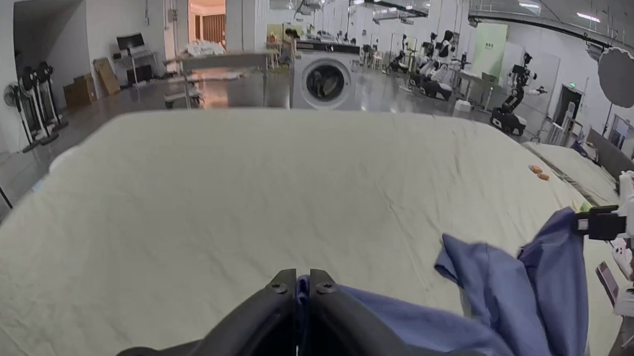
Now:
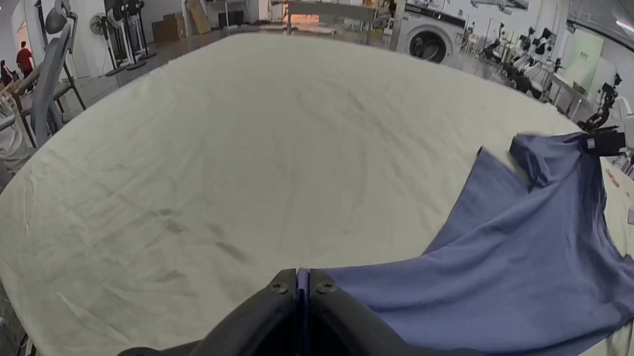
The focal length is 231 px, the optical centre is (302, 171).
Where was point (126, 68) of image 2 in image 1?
[40, 143]
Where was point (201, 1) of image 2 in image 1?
[109, 59]
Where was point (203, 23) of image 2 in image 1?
[112, 83]
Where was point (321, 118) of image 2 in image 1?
[153, 254]
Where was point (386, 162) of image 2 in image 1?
[206, 306]
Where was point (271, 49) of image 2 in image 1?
[140, 139]
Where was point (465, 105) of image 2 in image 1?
[336, 170]
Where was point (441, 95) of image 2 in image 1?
[305, 167]
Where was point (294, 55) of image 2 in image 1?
[157, 148]
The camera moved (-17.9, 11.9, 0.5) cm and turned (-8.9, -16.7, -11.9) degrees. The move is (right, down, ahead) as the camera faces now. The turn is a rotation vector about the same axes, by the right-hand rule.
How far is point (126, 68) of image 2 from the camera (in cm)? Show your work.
In image 1: (40, 143)
Lens distortion: too large to triangulate
Depth ≈ 261.3 cm
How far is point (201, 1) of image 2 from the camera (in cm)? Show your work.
In image 1: (109, 59)
Lens distortion: too large to triangulate
Depth ≈ 409.7 cm
